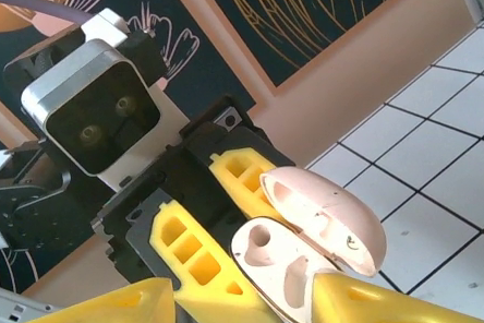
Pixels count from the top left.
can u tell if the lid at (x=333, y=220) is left or right of gripper
A: right B: left
A
